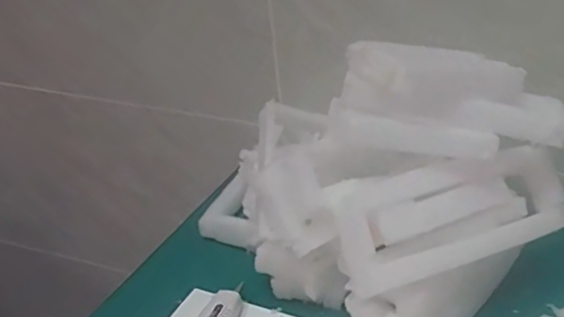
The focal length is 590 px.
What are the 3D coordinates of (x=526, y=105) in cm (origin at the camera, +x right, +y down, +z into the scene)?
(23.1, -5.1, 53.7)

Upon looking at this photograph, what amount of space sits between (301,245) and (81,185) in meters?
0.913

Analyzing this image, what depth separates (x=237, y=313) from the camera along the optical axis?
62.5 cm

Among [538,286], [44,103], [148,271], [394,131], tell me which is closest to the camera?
[394,131]

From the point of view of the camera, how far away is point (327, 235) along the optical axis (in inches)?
21.12

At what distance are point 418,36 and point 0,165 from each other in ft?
3.202

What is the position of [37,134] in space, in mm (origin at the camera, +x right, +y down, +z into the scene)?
(-470, -43, 1242)

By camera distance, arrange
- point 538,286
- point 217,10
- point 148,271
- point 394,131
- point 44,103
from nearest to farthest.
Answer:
1. point 394,131
2. point 538,286
3. point 148,271
4. point 44,103
5. point 217,10

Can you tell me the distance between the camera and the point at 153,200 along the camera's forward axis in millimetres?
1325

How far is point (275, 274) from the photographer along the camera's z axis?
65.2 cm

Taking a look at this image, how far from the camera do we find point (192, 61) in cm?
132.5

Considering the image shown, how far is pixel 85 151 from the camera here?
126.2 centimetres

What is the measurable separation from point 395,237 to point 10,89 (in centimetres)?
87.2

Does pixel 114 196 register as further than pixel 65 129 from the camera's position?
Yes

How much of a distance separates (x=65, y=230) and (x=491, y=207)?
1.131m

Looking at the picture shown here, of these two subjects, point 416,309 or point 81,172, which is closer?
point 416,309

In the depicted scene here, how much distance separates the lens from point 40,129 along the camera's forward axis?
1.227m

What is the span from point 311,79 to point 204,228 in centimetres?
24.4

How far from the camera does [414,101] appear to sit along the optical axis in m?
0.496

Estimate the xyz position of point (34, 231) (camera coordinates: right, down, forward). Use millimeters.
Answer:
(-560, 172, 1447)

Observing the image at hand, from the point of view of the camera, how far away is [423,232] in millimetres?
518

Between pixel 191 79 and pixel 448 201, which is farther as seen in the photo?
pixel 191 79

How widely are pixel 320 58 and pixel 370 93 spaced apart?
0.293m
